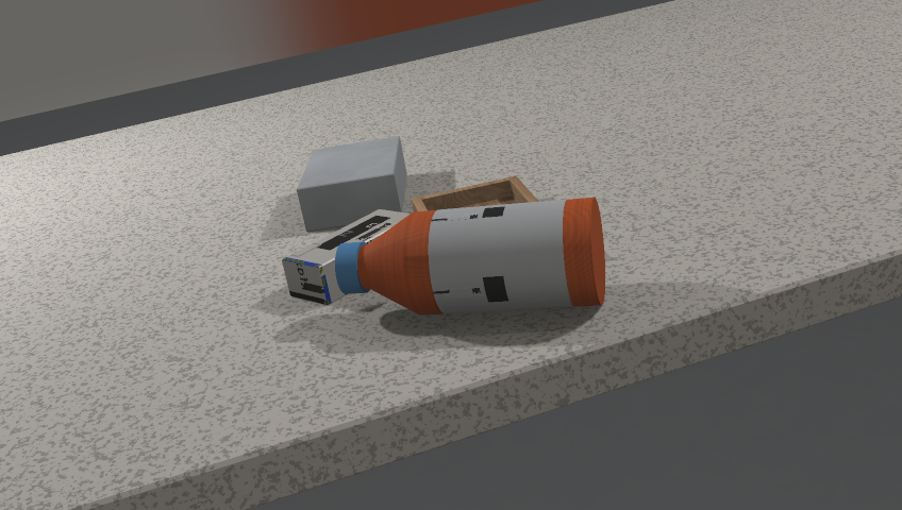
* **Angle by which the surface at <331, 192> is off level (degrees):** 90
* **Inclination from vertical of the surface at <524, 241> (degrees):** 38
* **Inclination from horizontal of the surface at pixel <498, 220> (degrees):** 23
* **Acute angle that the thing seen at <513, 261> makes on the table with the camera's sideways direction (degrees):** 12
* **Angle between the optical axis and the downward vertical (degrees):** 68
